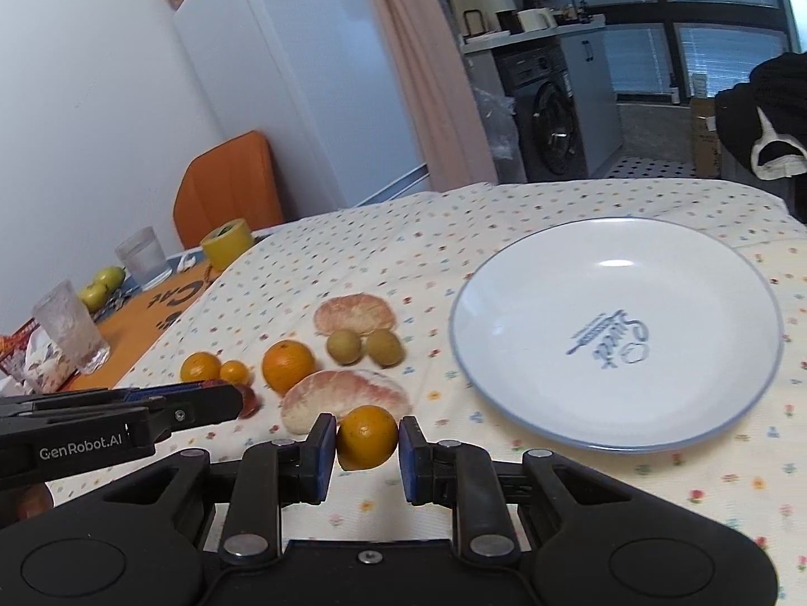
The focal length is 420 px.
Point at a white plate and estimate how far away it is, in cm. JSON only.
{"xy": [621, 335], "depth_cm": 23.0}
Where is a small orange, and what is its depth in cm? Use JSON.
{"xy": [288, 362], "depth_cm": 29.4}
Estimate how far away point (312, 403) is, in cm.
27.2
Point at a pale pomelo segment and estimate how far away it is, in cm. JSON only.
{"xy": [331, 390], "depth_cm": 27.1}
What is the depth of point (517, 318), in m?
0.271
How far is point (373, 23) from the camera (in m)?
0.972
